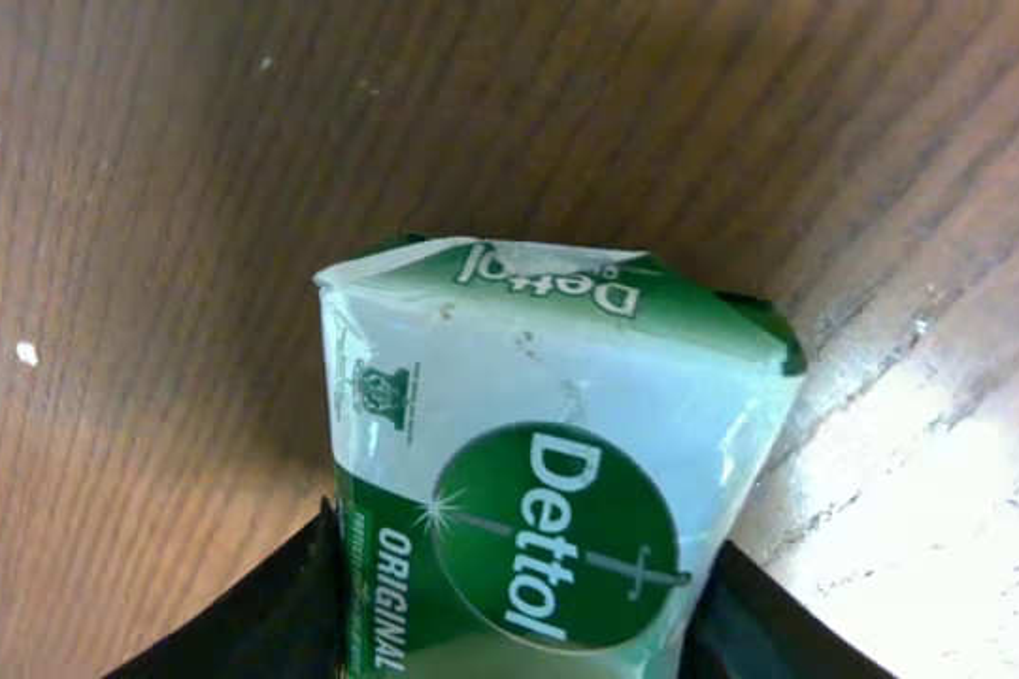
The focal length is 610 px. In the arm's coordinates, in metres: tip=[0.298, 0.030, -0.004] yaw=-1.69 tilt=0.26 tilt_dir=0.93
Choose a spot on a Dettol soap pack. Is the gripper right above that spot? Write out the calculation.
Dettol soap pack: at (534, 510)
Going straight down, the gripper lands at: (508, 561)
Error right in the picture ≈ 0.007 m
Error up in the picture ≈ 0.022 m
Picture right, in the arm's axes = (cos(yaw), sin(yaw)) = (cos(-1.69), sin(-1.69)) = (-0.119, -0.993)
Picture up, in the arm's axes = (-sin(yaw), cos(yaw)) = (0.993, -0.119)
Move = error right * picture right + error up * picture up = 0.007 * (-0.119, -0.993) + 0.022 * (0.993, -0.119) = (0.021, -0.010) m
Target = tip + move = (0.298, 0.030) + (0.021, -0.010) = (0.319, 0.020) m
Distance to move = sqrt(0.021^2 + (-0.010)^2) = 0.023 m
Lined up (within 0.02 m)? 0.023 >= 0.02, so no
